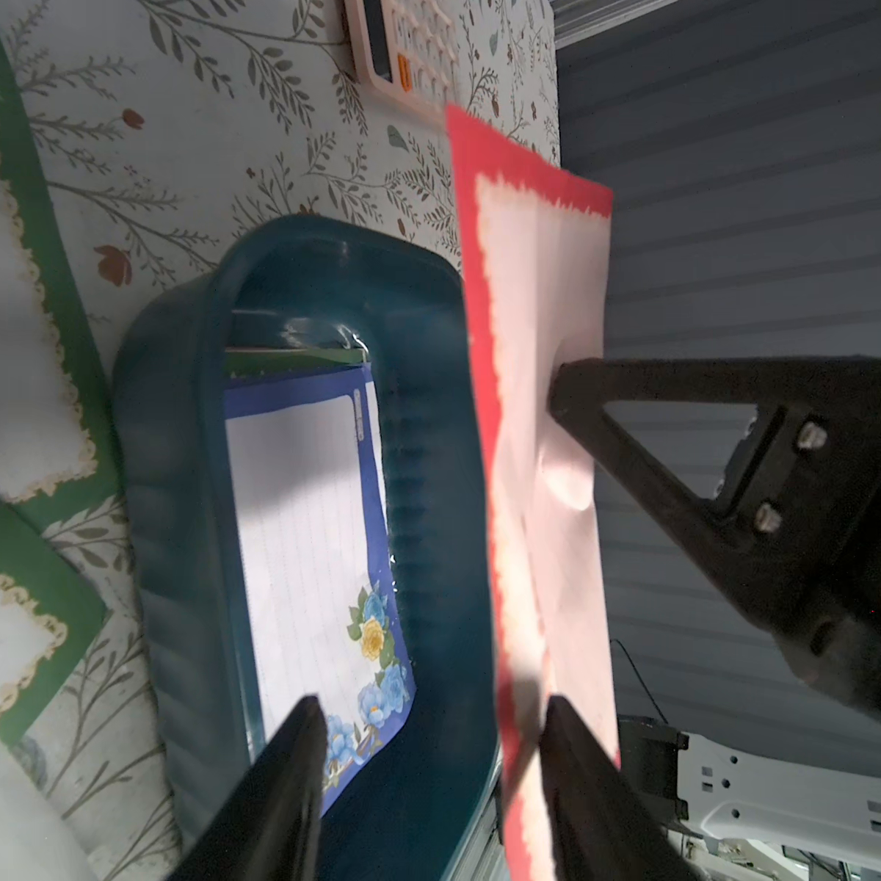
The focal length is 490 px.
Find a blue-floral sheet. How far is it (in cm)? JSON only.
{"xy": [305, 533], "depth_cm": 20.7}
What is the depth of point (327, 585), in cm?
21.9
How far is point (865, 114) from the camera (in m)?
0.536
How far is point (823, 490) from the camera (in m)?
0.113
